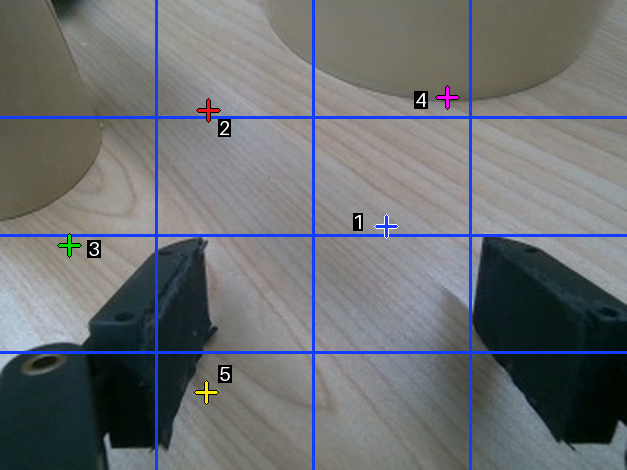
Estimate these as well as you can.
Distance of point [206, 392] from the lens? 9.7 cm
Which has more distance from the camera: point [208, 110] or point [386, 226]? point [208, 110]
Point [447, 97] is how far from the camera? 14.4 cm
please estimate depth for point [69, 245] 11.5 cm
